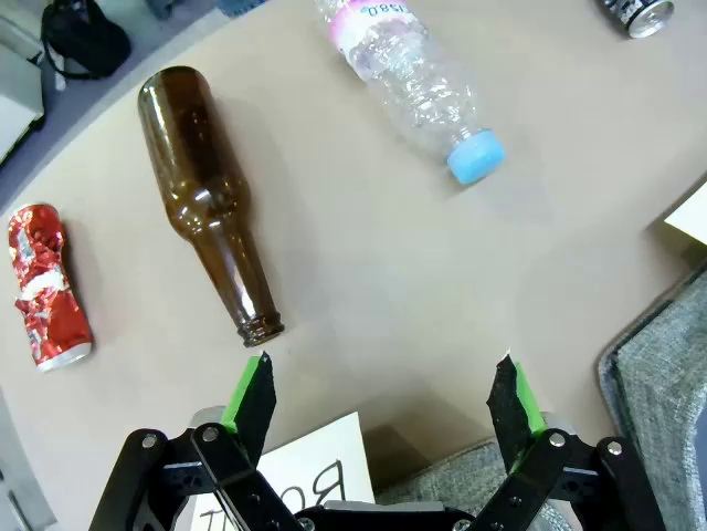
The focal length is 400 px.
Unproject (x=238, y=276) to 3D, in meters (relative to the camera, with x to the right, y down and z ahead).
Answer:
(-0.064, 0.003, 0.217)

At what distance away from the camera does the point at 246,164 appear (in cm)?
26.3

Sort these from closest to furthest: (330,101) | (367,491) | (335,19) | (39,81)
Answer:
1. (367,491)
2. (335,19)
3. (330,101)
4. (39,81)

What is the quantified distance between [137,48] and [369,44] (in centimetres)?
160.7

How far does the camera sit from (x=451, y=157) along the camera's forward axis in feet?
0.69

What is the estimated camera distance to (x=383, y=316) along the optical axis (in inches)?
9.42

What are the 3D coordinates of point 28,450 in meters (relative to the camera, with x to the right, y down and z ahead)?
(-0.333, 0.184, 0.281)

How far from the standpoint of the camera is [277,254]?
0.830 ft

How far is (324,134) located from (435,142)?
0.08 m

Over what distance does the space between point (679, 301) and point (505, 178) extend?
0.14 metres

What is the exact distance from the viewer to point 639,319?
213mm

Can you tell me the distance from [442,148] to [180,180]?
15.5cm

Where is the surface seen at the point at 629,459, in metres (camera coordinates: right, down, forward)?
(0.070, 0.048, 0.076)

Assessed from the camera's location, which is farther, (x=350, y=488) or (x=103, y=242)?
(x=103, y=242)

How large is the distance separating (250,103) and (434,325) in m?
0.20

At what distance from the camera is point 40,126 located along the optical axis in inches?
53.28

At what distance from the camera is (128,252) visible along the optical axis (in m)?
0.27

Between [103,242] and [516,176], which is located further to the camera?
[103,242]

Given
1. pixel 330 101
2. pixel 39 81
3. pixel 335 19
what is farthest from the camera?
pixel 39 81

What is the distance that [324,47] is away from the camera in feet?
0.86

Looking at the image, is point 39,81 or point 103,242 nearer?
point 103,242

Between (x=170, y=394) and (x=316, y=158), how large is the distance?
0.19 m

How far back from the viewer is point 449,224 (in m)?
0.24
